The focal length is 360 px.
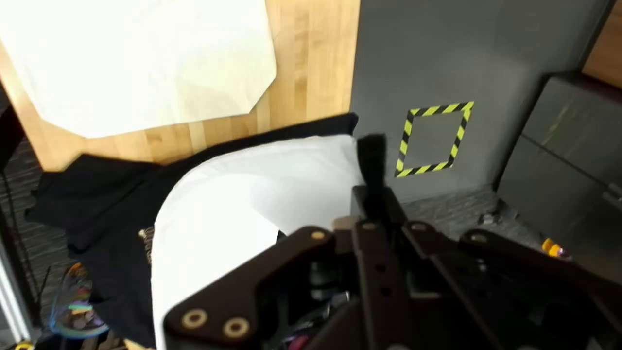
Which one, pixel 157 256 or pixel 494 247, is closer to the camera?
pixel 494 247

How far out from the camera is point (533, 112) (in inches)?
84.83

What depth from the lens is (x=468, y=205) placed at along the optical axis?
255.8 cm

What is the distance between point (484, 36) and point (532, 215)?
1.150m

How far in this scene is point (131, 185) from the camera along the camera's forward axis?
0.675 metres

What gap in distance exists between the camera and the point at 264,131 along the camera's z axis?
0.718 meters

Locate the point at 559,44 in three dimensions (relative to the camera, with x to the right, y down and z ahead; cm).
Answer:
(141.4, -74.7, 203.5)

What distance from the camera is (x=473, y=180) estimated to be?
243.8 cm

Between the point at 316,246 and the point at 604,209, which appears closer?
the point at 316,246

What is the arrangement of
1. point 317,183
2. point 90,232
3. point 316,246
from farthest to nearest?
1. point 90,232
2. point 317,183
3. point 316,246

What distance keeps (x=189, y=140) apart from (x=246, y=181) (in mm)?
525

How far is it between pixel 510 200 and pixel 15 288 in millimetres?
2526

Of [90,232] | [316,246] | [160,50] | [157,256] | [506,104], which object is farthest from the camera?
[506,104]

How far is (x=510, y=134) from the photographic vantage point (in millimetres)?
2318

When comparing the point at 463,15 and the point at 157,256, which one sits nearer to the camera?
the point at 157,256

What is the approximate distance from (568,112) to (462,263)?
2.348m

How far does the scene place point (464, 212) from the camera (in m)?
2.576

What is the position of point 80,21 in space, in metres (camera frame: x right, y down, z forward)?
(-0.336, -0.224, 0.519)

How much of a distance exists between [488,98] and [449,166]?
46.3 centimetres

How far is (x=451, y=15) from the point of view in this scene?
1717 millimetres

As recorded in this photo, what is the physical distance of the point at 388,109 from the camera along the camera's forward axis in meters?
1.884

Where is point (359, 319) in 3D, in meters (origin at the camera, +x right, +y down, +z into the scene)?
(0.012, 0.035, 0.086)

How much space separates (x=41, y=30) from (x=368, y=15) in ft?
4.387
